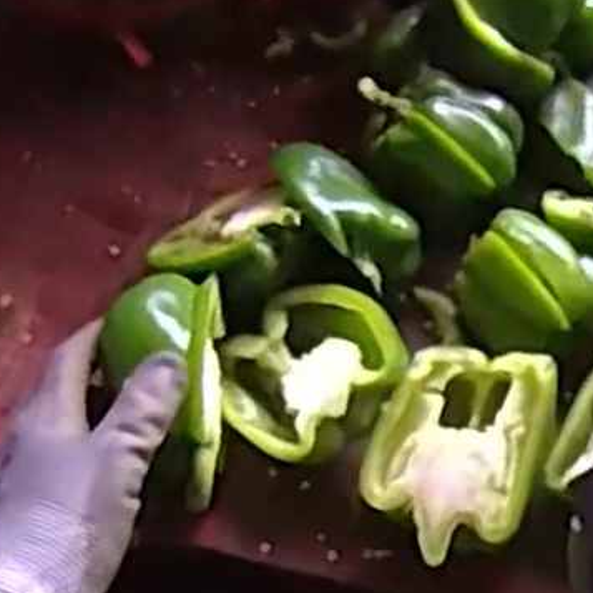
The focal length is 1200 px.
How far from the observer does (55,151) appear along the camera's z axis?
0.674m

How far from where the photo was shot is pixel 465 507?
51.7 centimetres

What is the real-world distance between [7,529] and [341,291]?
0.183m

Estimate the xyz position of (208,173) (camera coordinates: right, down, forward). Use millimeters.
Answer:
(-48, -68, 672)

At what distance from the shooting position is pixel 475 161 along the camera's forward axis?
1.922ft

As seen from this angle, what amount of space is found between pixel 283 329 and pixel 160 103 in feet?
0.570

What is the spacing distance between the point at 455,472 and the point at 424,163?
0.156 m

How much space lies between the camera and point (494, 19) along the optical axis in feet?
1.982

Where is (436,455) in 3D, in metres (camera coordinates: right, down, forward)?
(0.061, 0.069, 0.529)

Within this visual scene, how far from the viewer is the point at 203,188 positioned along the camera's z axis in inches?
26.38

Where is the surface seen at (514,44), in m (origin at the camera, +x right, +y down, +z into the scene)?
(0.112, -0.130, 0.606)

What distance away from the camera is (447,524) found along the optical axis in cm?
51.7

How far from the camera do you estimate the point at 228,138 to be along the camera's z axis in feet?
2.276

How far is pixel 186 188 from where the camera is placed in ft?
2.236

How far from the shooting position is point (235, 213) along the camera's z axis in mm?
598

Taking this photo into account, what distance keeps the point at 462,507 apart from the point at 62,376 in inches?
7.01

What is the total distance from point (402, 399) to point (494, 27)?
203mm
